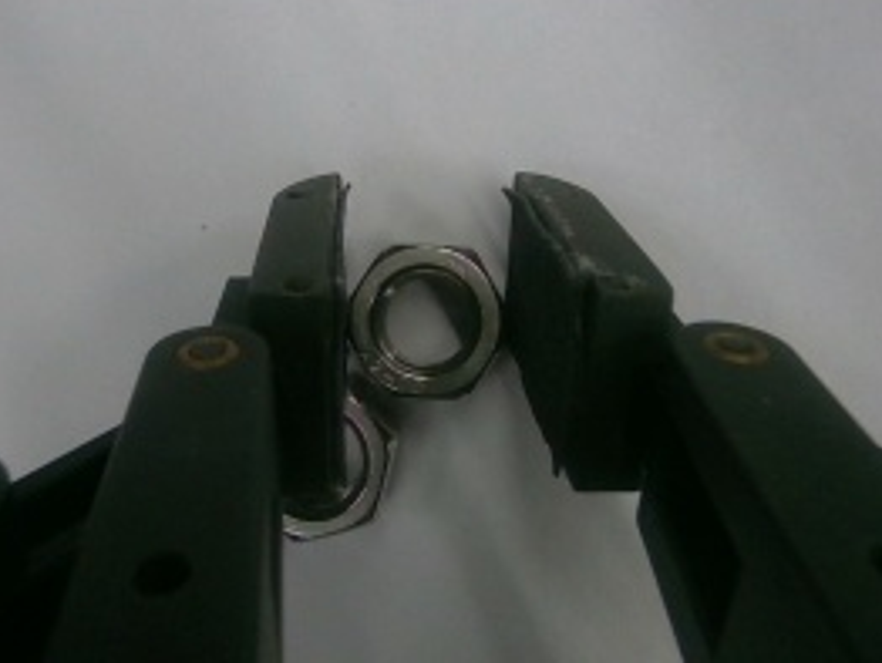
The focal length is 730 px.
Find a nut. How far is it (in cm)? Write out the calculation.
Position in the image: (442, 267)
Edges: (425, 247), (425, 395)
Span in the image = 395 − 247 = 148 px
Actual span ≈ 1.7 cm
Depth = focal length × actual span ÷ span in the image = 730 × 1.7 ÷ 148 = 8.4 cm
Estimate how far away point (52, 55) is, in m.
0.12
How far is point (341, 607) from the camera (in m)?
0.11
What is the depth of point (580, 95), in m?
0.11
